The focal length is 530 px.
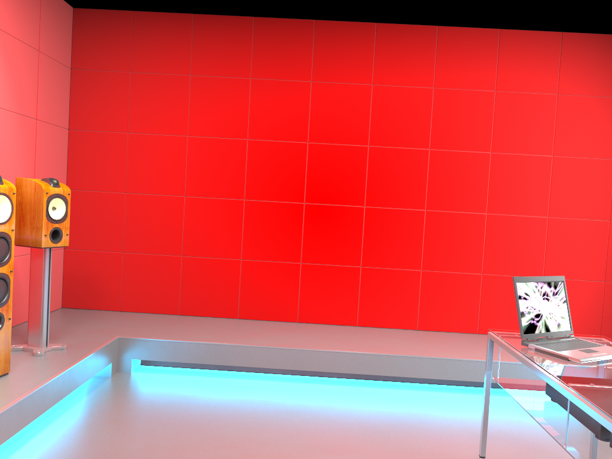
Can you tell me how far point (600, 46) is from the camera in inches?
168

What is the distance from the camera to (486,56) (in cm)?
430

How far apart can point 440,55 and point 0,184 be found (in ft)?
10.9

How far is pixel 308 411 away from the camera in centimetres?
317

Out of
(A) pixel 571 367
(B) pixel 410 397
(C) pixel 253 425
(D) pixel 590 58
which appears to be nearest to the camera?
(A) pixel 571 367

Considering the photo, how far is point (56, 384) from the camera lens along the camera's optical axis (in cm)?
281

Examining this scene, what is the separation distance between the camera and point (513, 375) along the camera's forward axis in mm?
3602

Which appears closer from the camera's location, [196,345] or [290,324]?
[196,345]

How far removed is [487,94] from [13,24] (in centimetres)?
354

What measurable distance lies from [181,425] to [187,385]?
634mm

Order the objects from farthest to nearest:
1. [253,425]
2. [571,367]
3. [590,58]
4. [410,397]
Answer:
[590,58] → [410,397] → [253,425] → [571,367]

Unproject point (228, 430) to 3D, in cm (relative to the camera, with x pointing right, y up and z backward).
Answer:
(-42, -108, -284)

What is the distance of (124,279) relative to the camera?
4456mm

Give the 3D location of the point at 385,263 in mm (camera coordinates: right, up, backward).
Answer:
(661, -280, -4391)

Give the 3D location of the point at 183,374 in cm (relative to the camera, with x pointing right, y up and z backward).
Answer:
(-86, -102, -372)

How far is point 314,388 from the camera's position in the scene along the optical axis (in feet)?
11.7

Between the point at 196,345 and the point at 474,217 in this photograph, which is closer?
the point at 196,345

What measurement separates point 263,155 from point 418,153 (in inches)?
49.9

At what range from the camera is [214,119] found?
4.38m

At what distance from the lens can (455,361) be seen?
11.8 feet

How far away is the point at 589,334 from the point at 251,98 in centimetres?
340

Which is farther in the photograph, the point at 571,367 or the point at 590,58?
the point at 590,58

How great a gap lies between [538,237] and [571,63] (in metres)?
1.43
